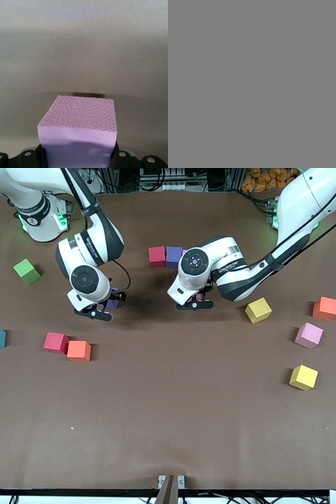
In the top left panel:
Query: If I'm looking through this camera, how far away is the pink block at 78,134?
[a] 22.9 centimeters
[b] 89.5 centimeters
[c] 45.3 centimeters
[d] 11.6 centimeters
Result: [d]
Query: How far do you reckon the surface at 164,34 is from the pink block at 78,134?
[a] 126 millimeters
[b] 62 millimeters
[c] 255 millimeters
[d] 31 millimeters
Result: [a]
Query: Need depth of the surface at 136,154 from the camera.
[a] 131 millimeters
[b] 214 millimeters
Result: [b]
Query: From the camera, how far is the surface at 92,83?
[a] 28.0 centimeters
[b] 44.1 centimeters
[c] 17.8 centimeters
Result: [c]
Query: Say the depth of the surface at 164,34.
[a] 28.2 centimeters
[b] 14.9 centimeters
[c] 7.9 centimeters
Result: [b]
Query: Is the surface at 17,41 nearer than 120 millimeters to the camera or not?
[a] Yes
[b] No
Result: [b]
